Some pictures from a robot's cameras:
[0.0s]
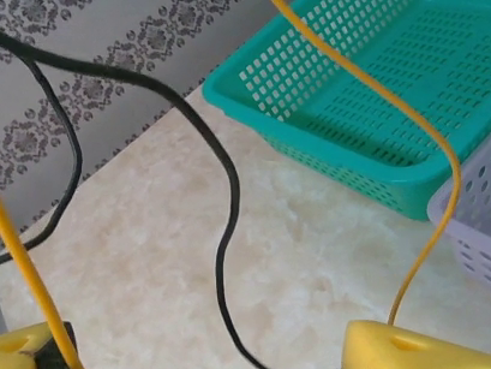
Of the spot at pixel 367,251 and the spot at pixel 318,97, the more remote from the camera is the spot at pixel 318,97.
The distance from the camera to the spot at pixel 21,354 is 7.4 centimetres.
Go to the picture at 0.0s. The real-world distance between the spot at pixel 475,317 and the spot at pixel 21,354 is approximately 33.4 centimetres.
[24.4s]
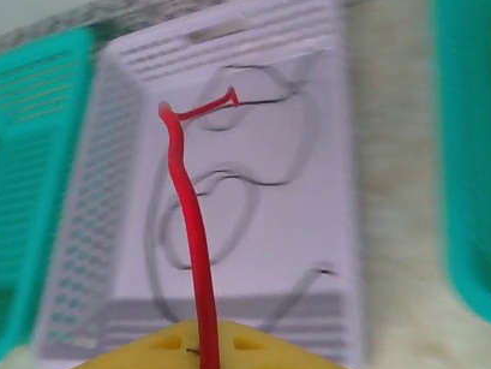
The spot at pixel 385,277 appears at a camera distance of 37.0 centimetres.
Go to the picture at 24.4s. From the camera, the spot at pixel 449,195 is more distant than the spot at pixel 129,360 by 19.8 centimetres.
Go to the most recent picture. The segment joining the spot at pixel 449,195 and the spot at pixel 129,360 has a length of 23.8 centimetres.
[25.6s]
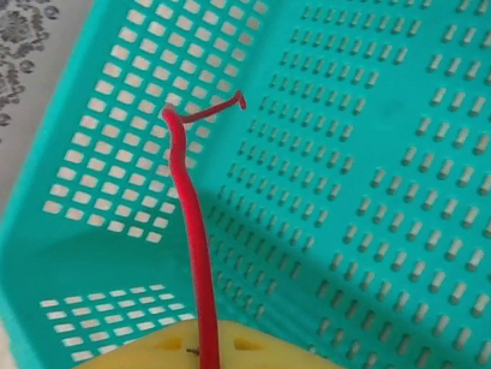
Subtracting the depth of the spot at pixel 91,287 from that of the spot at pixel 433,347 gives -6.1 centimetres.
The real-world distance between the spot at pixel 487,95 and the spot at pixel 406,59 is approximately 4.4 centimetres.
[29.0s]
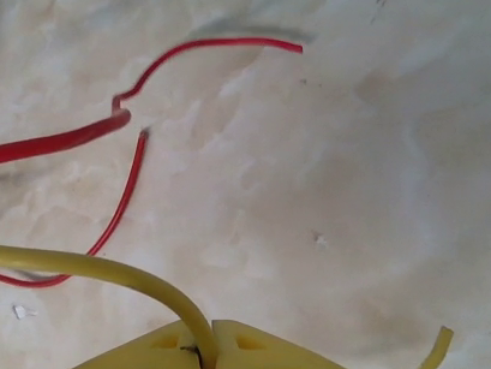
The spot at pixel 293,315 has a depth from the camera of 17.8 centimetres.
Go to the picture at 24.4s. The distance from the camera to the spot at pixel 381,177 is 40.6 centimetres.
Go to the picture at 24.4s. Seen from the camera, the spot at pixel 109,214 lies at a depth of 46.9 centimetres.
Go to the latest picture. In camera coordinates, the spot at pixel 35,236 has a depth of 22.6 centimetres.
